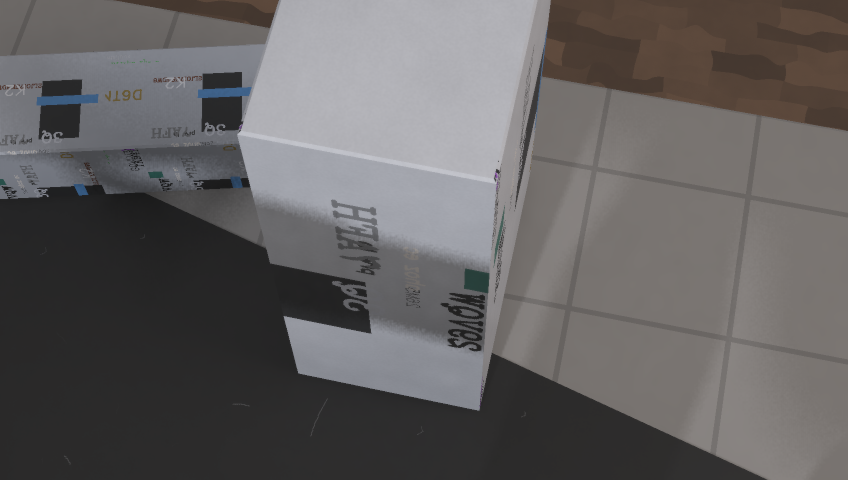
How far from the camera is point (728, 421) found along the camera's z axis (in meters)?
0.503

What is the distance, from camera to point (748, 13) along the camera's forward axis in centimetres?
164.0

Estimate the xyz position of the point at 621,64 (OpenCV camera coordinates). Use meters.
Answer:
(0.216, -0.192, 1.614)

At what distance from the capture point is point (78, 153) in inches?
20.17

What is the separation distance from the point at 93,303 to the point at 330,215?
16.7cm

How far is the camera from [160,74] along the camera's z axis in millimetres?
523

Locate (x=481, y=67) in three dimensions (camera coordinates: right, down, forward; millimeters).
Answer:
(14, -42, 363)

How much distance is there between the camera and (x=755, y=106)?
62.59 inches

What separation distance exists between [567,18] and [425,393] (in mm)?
1188

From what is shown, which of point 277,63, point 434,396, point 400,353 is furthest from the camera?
point 434,396

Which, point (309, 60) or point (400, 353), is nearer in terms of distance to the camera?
point (309, 60)

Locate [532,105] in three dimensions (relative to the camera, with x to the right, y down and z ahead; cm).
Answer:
(3.4, -4.2, 45.7)

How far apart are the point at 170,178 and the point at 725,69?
1168 mm

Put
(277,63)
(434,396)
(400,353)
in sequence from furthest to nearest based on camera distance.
(434,396) → (400,353) → (277,63)

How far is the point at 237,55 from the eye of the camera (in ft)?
1.725

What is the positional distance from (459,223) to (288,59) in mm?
59

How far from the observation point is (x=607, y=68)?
161.2 cm

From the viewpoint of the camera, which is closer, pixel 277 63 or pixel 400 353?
pixel 277 63

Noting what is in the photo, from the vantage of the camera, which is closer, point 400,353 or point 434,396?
point 400,353

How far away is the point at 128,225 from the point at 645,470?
204 millimetres

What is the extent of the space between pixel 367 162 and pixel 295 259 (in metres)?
0.072

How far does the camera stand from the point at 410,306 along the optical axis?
0.432 metres

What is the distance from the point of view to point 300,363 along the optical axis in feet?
1.643
